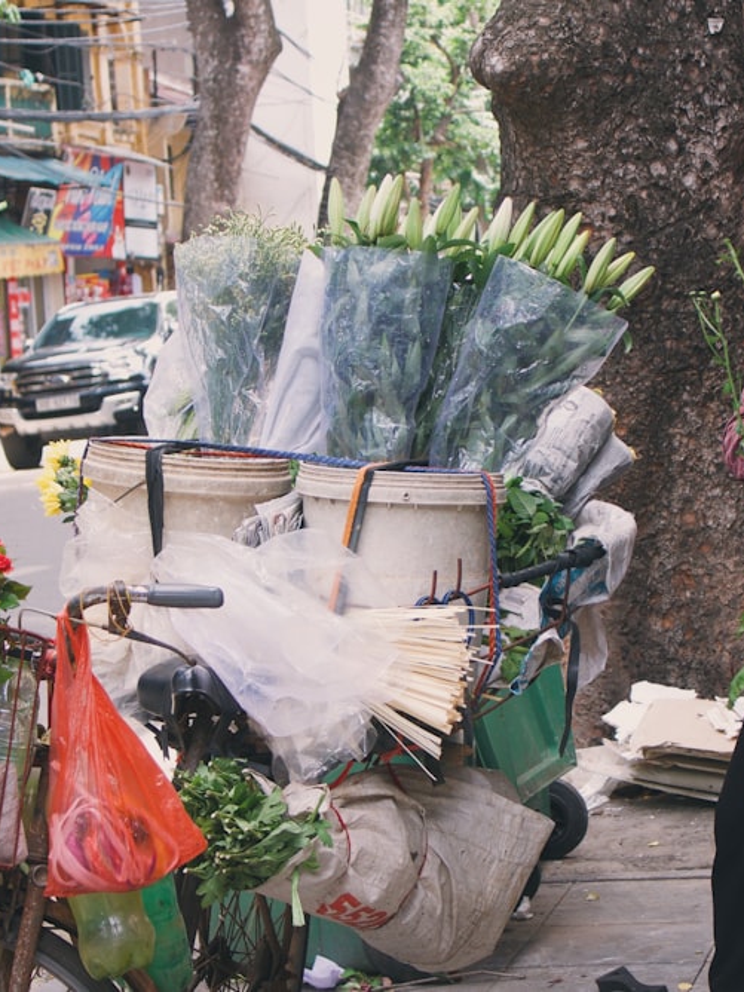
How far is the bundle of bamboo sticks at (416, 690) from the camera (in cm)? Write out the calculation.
Opposite edges: (433, 606), (434, 758)
Actual span ~ 28.9 cm
Span in pixels = sqrt((434 - 433)**2 + (758 - 606)**2) = 152 px
Focal length ~ 1650 px
Depth = focal length * actual span / span in pixels = 1650 * 28.9 / 152 = 313.7 cm
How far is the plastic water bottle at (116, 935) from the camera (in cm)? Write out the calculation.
Opposite edges: (76, 937), (155, 937)
Actual span ~ 13.5 cm
Span in pixels = 155 - 76 = 79 px
Depth = focal length * actual span / span in pixels = 1650 * 13.5 / 79 = 282.0 cm
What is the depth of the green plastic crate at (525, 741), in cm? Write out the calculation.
Opposite edges: (544, 666), (543, 791)
Actual span ~ 30.5 cm
Span in pixels = sqrt((544 - 543)**2 + (791 - 666)**2) = 125 px
Depth = focal length * actual span / span in pixels = 1650 * 30.5 / 125 = 402.6 cm
